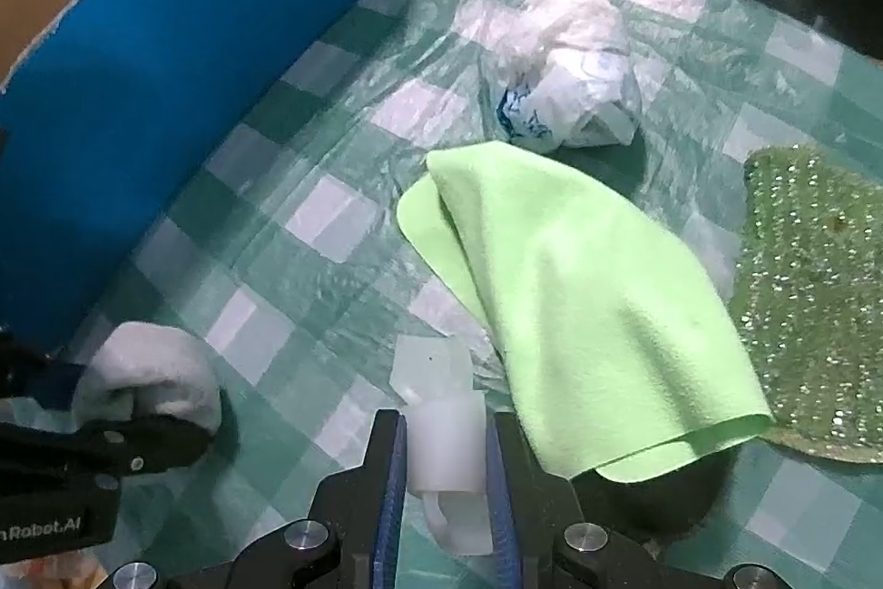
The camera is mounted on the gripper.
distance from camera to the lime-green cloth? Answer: roughly 5.1 inches
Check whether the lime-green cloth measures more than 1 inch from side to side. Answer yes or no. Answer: yes
